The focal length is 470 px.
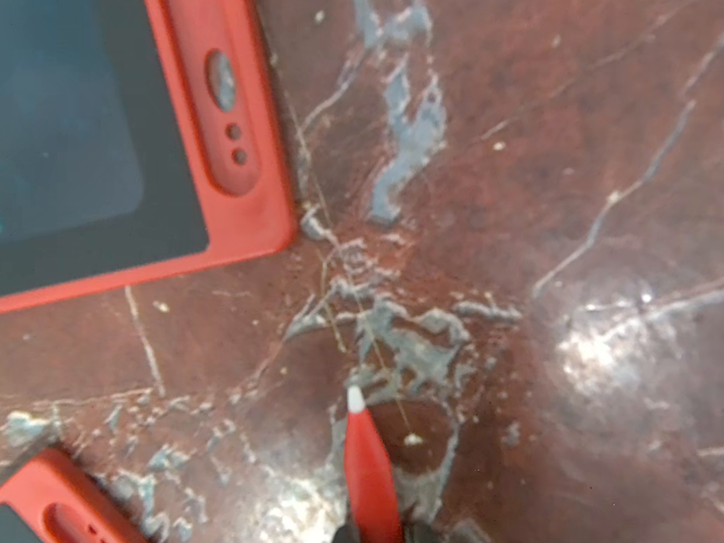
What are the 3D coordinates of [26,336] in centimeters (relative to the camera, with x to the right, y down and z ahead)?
(-7.0, 1.3, 10.0)

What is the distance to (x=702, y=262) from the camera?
76 mm

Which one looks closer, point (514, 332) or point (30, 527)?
point (514, 332)

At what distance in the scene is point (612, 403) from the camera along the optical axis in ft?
0.273

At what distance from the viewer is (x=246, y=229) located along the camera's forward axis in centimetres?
8.3

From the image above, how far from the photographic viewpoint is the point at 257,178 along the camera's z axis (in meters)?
0.084

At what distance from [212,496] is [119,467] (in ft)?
0.070

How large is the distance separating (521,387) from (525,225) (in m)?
0.028

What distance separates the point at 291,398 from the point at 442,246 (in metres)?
0.041

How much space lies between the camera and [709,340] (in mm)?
79

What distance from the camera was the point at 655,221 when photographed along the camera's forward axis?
0.250 ft

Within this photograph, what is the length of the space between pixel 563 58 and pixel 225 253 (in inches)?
2.52

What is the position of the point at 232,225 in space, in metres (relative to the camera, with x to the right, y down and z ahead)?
(-0.022, -0.008, 0.083)

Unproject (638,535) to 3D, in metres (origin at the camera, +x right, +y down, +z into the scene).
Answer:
(0.054, 0.048, 0.088)

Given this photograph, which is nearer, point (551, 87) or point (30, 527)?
point (551, 87)

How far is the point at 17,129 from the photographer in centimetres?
8.7

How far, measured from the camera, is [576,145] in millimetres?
76

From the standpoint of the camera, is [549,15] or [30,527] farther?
[30,527]

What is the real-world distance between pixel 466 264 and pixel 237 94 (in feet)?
0.158

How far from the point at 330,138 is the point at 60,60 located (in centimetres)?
4.8

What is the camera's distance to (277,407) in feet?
0.308
